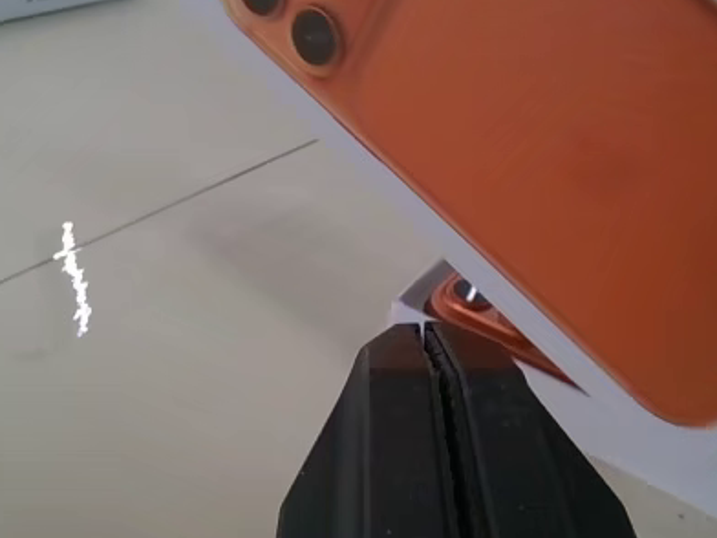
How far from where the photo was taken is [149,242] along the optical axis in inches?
11.79

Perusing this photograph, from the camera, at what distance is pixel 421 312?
244mm

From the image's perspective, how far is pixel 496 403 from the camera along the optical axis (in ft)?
0.238

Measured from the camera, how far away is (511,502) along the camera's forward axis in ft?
0.203

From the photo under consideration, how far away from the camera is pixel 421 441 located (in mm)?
67

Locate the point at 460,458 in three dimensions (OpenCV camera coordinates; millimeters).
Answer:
(9, 18, 67)

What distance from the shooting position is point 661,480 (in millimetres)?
218

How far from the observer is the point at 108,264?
284 millimetres

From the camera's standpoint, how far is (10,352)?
0.783 ft

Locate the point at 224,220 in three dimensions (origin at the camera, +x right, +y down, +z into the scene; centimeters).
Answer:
(-6.0, -2.2, 32.1)

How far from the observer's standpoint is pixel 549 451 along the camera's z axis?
68 millimetres

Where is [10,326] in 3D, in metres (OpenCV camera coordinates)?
(-0.121, 0.020, 0.249)
